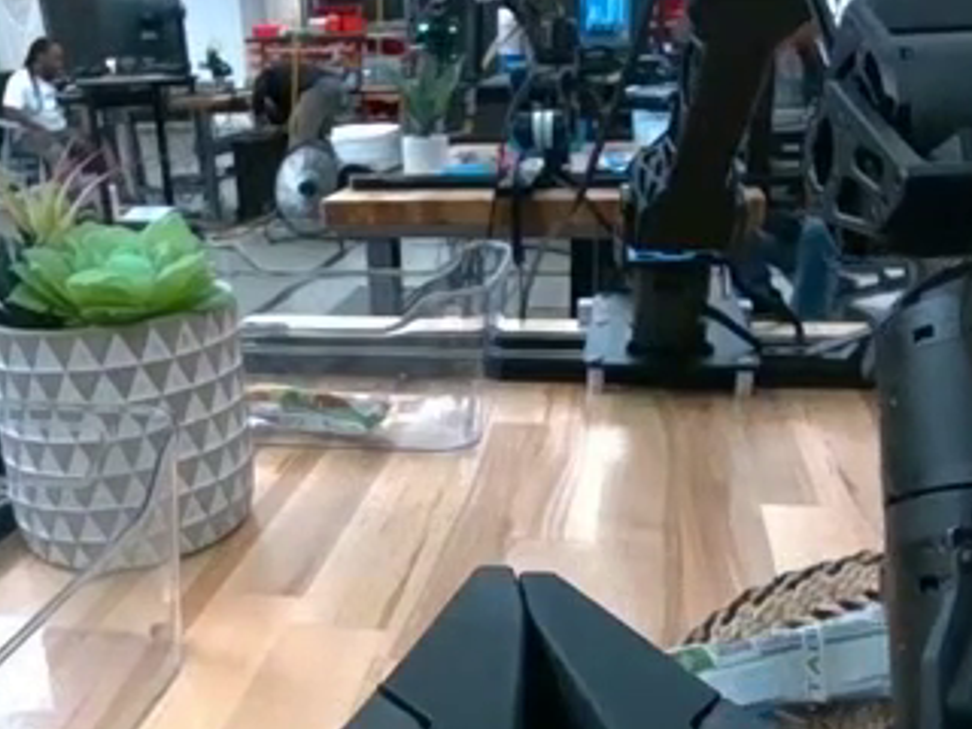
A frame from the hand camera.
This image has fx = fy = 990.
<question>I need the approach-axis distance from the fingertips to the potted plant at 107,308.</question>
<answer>Approximately 36.2 cm.</answer>
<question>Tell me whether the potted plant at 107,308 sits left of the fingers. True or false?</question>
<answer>True</answer>
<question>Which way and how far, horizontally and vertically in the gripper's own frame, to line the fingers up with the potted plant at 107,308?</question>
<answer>16.9 cm to the left; 3.9 cm down.</answer>
